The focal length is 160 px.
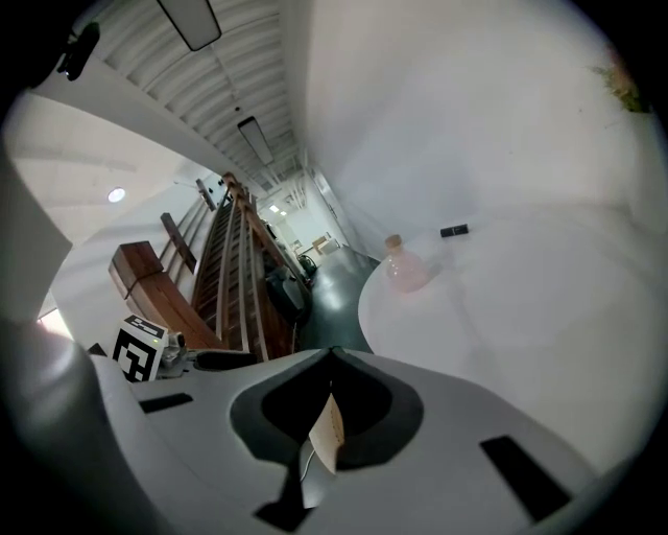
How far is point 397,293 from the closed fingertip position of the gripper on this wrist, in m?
0.24

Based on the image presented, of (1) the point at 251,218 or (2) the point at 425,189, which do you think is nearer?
(2) the point at 425,189

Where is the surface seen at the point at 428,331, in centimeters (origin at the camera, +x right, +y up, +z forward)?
(13.4, -8.5, 19.2)

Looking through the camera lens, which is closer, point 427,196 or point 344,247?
point 427,196

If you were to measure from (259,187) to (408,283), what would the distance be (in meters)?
3.88

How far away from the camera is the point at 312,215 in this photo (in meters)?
4.41

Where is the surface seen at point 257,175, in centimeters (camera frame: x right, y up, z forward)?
(-151.9, 193.7, 271.7)

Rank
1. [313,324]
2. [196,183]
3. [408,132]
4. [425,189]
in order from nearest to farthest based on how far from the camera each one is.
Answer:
1. [408,132]
2. [425,189]
3. [313,324]
4. [196,183]

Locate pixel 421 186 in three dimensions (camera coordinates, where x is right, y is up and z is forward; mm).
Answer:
(462, 441, 702)

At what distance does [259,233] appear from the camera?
2.18 meters

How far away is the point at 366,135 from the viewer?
79.7 centimetres

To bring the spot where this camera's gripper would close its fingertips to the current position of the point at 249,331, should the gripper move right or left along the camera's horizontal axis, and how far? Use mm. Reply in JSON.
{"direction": "left", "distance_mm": 581}

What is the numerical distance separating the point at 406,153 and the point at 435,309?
2.630ft

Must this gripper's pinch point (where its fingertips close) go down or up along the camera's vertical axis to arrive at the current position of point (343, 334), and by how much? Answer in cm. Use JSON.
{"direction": "down", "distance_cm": 57.5}

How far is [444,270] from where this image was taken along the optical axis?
0.897 ft

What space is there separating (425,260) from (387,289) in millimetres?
117

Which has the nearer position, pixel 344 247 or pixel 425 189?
pixel 425 189

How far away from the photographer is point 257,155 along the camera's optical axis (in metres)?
1.80

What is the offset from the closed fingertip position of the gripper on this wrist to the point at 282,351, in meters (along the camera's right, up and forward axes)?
(-0.436, -0.660, 1.163)

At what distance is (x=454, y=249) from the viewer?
30.4cm

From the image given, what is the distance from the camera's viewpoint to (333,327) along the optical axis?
165.2 cm

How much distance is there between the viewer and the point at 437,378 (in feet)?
0.21

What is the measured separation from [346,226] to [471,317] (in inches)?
111.11

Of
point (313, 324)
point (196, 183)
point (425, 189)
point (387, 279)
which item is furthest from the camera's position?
point (196, 183)

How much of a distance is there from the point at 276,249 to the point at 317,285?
103.3 cm

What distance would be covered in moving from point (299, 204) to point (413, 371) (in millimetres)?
4744

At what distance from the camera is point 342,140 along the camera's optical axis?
108.1 centimetres
